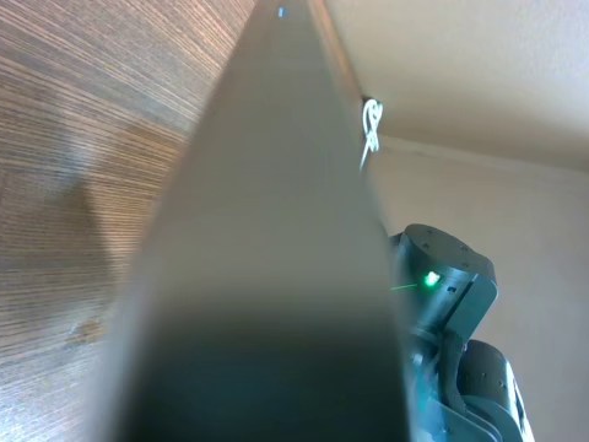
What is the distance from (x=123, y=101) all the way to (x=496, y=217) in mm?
915

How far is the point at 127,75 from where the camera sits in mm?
236

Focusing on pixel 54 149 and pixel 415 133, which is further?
pixel 415 133

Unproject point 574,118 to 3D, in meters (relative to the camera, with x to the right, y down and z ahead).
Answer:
(0.466, -0.170, 0.672)

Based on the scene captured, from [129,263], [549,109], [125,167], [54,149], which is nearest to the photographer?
[54,149]

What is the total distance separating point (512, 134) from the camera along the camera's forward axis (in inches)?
31.33

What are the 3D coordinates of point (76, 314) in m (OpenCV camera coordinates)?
(-0.137, 0.059, 0.244)

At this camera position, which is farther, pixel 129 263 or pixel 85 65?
pixel 129 263

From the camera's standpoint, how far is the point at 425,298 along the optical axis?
263 mm

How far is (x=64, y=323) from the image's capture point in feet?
0.78

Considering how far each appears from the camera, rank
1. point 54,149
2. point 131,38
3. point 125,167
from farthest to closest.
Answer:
point 125,167 > point 131,38 > point 54,149

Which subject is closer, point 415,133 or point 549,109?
point 549,109

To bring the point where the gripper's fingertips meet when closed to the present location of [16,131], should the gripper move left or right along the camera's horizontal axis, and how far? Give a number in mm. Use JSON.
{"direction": "left", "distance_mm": 128}

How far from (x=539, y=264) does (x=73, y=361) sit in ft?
3.16

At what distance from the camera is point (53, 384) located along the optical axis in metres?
0.24

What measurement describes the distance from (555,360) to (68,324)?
3.281 feet

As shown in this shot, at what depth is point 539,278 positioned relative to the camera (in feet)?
2.99

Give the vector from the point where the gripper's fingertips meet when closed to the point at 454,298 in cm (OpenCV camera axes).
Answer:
(10.9, 1.7, 16.8)

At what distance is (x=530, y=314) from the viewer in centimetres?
91.1

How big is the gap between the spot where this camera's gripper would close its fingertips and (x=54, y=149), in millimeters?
178

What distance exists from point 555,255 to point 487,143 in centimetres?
30.0

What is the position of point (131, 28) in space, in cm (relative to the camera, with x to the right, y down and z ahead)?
(-9.6, -11.4, 23.1)

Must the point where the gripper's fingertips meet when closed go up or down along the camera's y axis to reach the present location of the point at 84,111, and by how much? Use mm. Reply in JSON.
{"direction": "up", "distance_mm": 95}

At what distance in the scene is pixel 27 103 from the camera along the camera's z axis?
0.605 feet

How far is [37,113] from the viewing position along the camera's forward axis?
7.48 inches

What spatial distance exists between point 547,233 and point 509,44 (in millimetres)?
557
